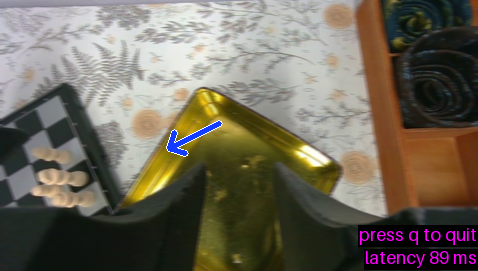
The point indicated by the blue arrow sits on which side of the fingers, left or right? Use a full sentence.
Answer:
In the photo, the point indicated by the blue arrow is found to the left of the gripper.
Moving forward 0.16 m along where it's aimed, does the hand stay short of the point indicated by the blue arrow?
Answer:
No.
